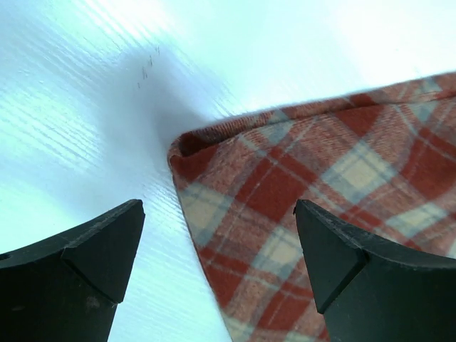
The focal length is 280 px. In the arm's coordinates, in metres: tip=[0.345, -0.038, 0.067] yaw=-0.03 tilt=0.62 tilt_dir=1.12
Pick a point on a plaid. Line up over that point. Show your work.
Plaid: pixel (371, 156)
Where the gripper would land: (202, 177)
Gap right in the picture ≈ 0.143 m
Gap up in the picture ≈ 0.001 m
Picture right, in the arm's axes = (cos(yaw), sin(yaw)) = (cos(-0.03), sin(-0.03)) = (1.000, -0.030)
Picture up, in the arm's axes = (-sin(yaw), cos(yaw)) = (0.030, 1.000)
Move = gap right × picture right + gap up × picture up = 0.143 × (1.000, -0.030) + 0.001 × (0.030, 1.000) = (0.143, -0.003) m
Target = tip + move = (0.345, -0.038) + (0.143, -0.003) = (0.488, -0.041) m
Length of the move = √(0.143² + (-0.003)²) = 0.143 m
Lined up already (within 0.02 m)? 0.143 ≥ 0.02, so no
